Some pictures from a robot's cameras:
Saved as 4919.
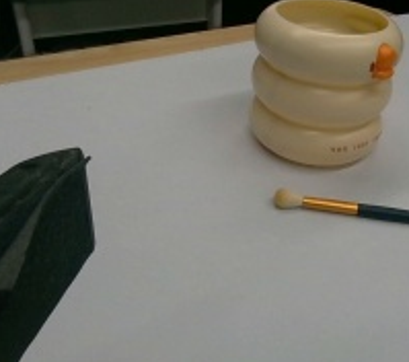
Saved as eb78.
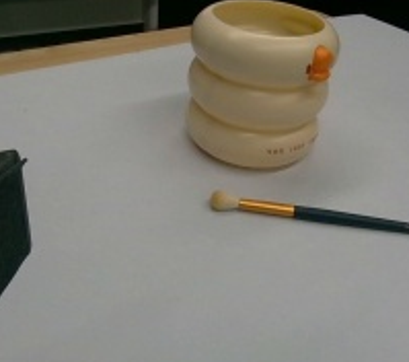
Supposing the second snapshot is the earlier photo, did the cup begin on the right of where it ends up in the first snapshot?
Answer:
no
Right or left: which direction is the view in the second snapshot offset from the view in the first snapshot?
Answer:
right
